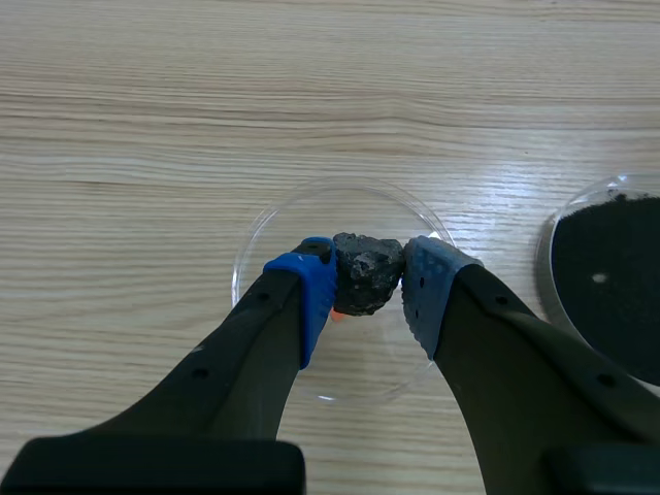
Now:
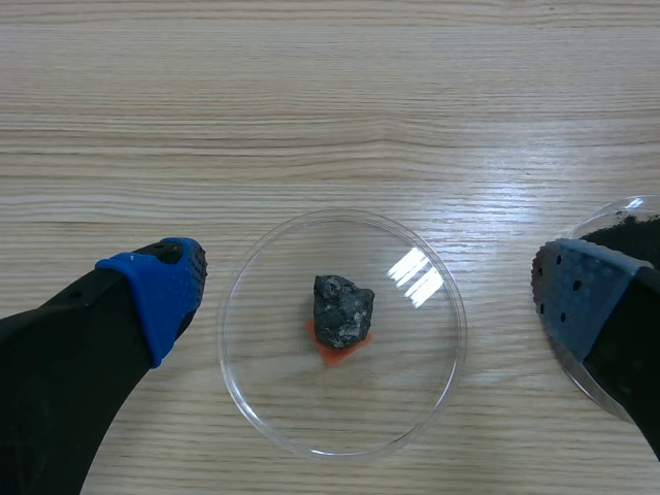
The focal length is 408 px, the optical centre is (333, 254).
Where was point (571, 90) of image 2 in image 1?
[570, 78]
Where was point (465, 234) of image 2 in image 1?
[466, 205]
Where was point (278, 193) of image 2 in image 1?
[292, 162]
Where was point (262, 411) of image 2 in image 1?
hidden
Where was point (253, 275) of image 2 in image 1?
[266, 236]
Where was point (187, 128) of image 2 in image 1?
[207, 100]
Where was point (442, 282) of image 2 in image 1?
hidden
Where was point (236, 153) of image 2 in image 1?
[254, 124]
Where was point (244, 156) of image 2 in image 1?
[261, 127]
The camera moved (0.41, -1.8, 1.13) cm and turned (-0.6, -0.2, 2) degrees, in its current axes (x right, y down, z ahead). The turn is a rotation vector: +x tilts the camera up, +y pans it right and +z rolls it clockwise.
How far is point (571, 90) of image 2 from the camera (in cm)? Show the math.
Same point in image 1: (570, 78)
Lens distortion: small
Corrected for the turn = (570, 78) rotated by (0.6, 0.2, -2) degrees = (567, 64)
Shift in y = 64 - 90 = -26 px
Pixels from centre = 64 - 254 = -190 px
Depth = (focal length × move down - pixels from centre × move ahead) / shift = (408 × (-1.8) - (-190) × 1.13) / (-26) = (-734.4 - (-214.7)) / (-26) = -519.7 / (-26) = 20.0 cm
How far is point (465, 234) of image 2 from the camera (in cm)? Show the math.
Same point in image 1: (466, 205)
Lens distortion: small
Corrected for the turn = (466, 205) rotated by (0.6, 0.2, -2) degrees = (466, 196)
Shift in y = 196 - 234 = -38 px
Pixels from centre = 196 - 254 = -58 px
Depth = (focal length × move down - pixels from centre × move ahead) / shift = (408 × (-1.8) - (-58) × 1.13) / (-38) = (-734.4 - (-65.54)) / (-38) = -668.86 / (-38) = 17.6 cm
